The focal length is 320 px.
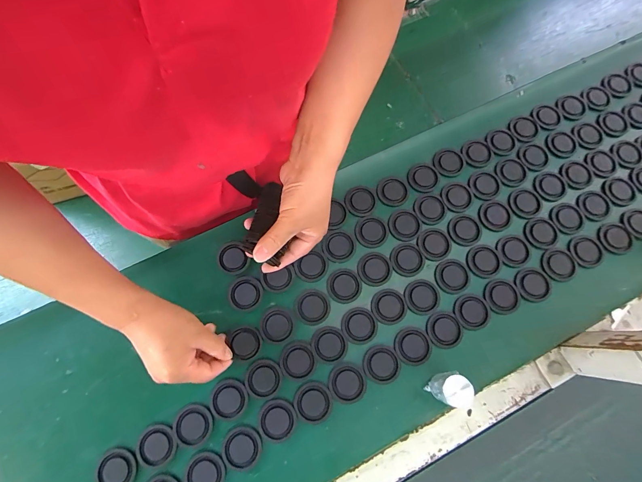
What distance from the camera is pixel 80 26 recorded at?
14.5 cm

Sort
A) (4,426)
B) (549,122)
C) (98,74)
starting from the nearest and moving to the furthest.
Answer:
(98,74) < (4,426) < (549,122)

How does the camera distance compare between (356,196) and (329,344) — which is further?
(356,196)

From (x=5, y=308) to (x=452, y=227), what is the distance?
1.52m

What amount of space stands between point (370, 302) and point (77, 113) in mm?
358

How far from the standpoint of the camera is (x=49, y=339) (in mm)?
403

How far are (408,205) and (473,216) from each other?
0.10 meters

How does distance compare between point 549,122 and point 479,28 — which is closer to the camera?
point 549,122

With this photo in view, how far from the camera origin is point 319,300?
0.42 m

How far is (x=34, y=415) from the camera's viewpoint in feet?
1.24

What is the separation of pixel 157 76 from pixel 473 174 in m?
0.45

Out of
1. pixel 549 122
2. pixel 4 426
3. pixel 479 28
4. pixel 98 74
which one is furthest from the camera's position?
pixel 479 28

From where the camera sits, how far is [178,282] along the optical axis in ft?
1.39

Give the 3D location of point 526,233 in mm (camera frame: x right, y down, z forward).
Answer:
(294, -11, 460)

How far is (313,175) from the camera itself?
12.74 inches

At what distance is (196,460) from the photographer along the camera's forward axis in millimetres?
368

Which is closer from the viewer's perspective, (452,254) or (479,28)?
(452,254)

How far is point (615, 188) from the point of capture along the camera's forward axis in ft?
1.59

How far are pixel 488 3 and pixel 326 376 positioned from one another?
1986 mm

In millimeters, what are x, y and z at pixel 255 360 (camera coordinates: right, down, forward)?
(-84, 153, 401)

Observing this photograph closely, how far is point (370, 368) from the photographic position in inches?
15.86

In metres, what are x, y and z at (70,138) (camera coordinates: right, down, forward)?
(-0.153, -0.062, 0.190)

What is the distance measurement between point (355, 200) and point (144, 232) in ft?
1.08
